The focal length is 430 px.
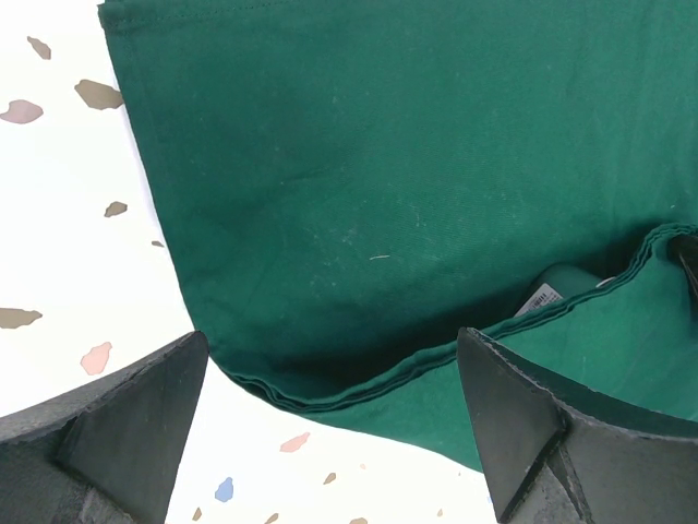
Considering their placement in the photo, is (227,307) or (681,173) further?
(681,173)

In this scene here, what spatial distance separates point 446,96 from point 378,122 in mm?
41

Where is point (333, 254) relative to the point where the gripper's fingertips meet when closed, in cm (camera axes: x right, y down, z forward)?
(-0.5, -3.0, 8.9)

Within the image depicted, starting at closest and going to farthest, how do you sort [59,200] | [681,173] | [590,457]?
[590,457] < [59,200] < [681,173]

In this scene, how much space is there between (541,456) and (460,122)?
19.2 cm

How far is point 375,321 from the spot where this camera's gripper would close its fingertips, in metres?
0.12

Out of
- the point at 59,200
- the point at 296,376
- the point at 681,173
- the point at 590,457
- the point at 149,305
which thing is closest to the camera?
the point at 590,457

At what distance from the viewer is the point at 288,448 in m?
0.28

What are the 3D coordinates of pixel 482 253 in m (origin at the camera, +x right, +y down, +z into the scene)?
(0.082, -0.008, 0.276)

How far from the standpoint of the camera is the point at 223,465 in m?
0.26

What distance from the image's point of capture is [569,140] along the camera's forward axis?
0.27 meters

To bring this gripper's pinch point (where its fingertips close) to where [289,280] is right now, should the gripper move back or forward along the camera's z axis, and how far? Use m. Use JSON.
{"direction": "forward", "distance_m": 0.085}

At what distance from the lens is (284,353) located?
0.25 metres

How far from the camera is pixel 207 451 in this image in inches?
10.05

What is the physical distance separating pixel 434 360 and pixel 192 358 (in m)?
0.15

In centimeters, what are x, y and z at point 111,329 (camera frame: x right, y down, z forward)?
(-12.0, 3.1, 20.7)

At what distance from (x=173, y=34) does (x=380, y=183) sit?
11.7 cm

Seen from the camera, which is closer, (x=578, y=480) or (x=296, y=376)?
(x=578, y=480)

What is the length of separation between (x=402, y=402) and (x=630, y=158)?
0.757 feet

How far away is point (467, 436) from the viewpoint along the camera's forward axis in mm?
281

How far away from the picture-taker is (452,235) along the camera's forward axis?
0.26 meters

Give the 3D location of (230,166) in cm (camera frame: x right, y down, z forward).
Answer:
(-5.9, -4.6, 19.9)

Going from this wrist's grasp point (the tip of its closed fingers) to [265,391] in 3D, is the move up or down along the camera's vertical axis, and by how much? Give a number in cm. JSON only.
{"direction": "down", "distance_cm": 4.5}

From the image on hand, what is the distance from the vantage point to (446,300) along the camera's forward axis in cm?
28.0

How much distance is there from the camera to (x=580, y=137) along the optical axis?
27.0 centimetres

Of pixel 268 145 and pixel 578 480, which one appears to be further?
pixel 268 145

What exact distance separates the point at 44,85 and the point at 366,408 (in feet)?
0.69
